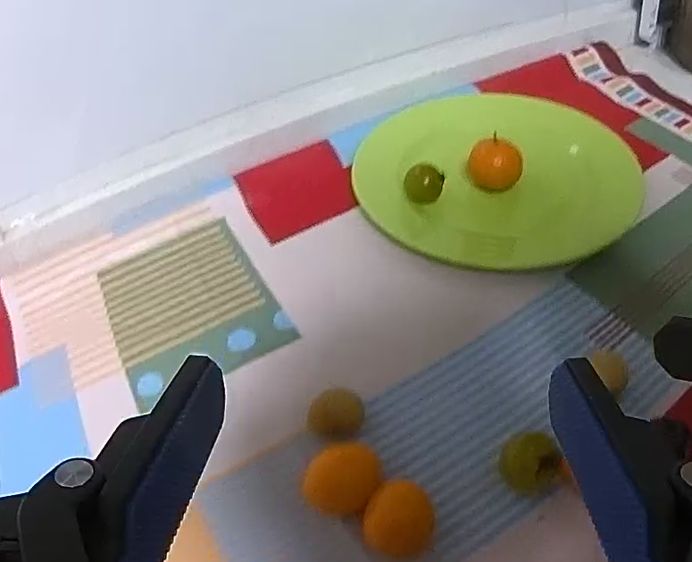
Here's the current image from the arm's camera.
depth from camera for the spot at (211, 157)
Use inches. 15.8
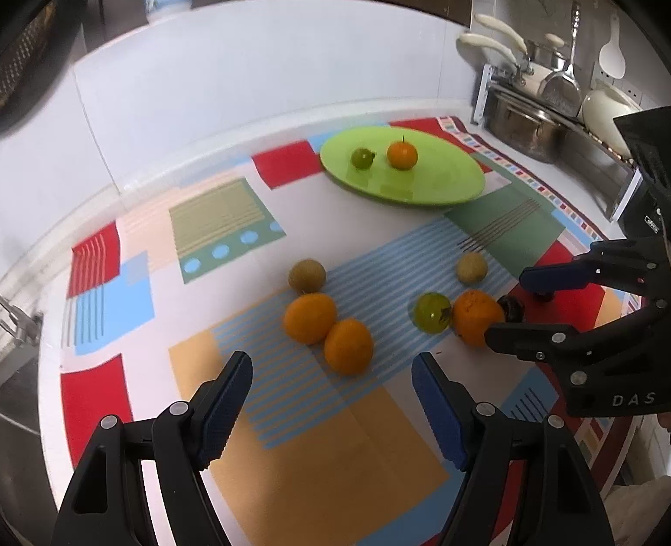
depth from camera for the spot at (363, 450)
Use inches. 5.2
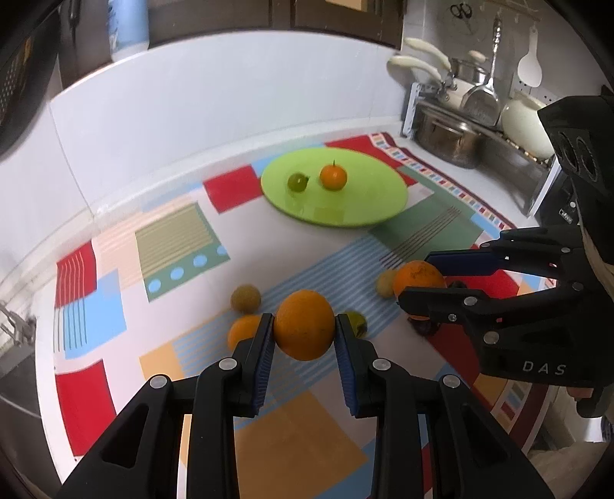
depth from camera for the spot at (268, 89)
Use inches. 11.7
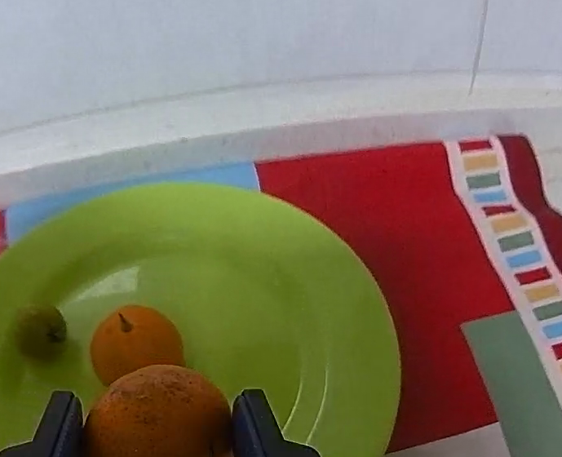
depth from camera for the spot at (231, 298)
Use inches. 9.6
